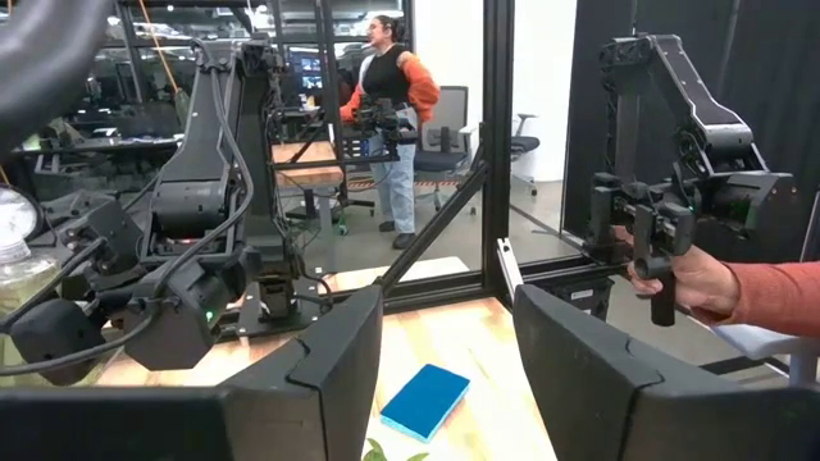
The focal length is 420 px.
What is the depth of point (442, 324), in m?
0.644
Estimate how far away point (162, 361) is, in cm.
34.1
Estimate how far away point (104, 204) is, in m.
0.356
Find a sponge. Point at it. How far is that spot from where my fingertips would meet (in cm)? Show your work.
Where the fingertips would meet: pixel (451, 307), depth ≈ 11.0 cm
Sponge: pixel (426, 400), depth ≈ 47.5 cm
Forward = object depth - fingertip depth = 47.5 - 11.0 = 36.5 cm
Right of the fingertips ≈ 0.5 cm
Down from the fingertips ≈ 17.1 cm
Straight-line distance = √(forward² + right² + down²) = √(36.5² + 0.5² + 17.1²) = 40.3 cm
